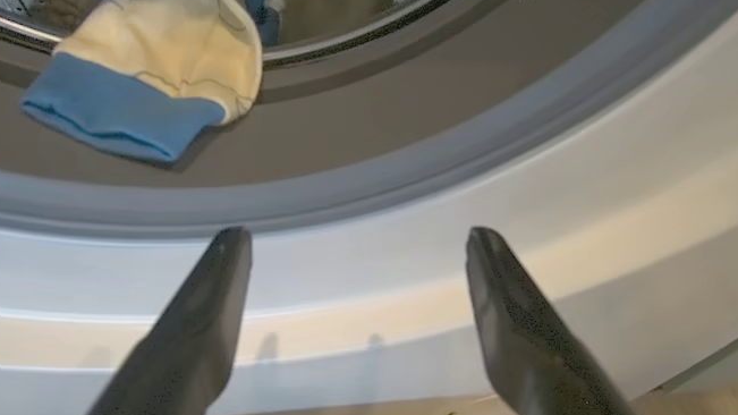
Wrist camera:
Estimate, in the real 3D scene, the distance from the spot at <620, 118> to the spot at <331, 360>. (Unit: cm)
16.6 cm
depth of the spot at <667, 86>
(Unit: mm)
It's 163 mm away.
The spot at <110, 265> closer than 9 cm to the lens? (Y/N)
N.
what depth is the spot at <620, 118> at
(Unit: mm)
The depth is 174 mm.
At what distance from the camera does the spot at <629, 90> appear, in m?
0.164 m from the camera.
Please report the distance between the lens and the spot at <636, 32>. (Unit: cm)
Approximately 14.6 cm.
